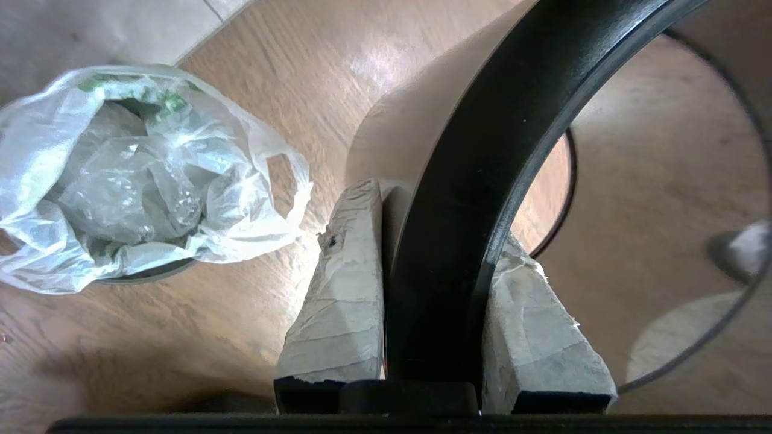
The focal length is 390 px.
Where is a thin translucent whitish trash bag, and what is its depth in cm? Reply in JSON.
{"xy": [135, 152], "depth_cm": 37.1}
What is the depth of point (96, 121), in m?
0.37
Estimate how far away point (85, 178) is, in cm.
36.4
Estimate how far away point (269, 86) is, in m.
0.72
